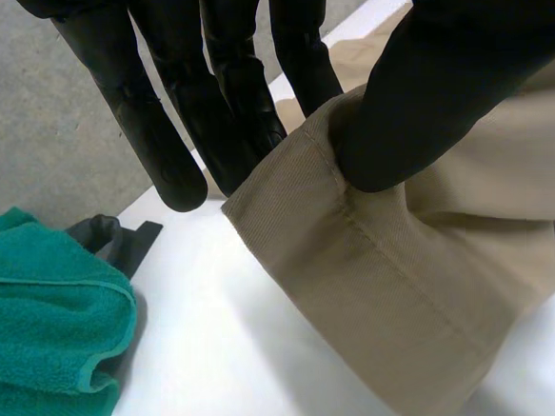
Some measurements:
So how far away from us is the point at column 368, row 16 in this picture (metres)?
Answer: Close to 0.648 metres.
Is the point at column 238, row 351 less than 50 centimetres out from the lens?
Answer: yep
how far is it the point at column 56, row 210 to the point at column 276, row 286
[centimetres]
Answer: About 50.3 centimetres, straight-line.
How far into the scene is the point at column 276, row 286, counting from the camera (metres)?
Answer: 0.281 metres, roughly.
